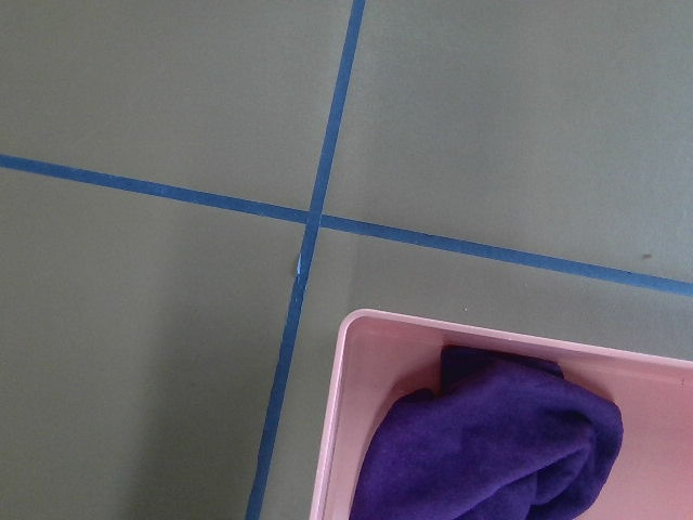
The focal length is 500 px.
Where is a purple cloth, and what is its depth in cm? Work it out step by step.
Pixel: (513, 443)
Edge pixels: (375, 433), (622, 433)
Apparent size = 622 − 375 = 247 px
True size ≈ 17.8 cm
Depth = focal length × true size ÷ apparent size = 500 × 17.8 ÷ 247 = 36.0 cm
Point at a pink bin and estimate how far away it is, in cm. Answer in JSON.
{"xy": [386, 358], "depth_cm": 37.7}
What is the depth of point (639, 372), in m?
0.379
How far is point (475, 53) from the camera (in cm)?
42.0
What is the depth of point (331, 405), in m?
0.276
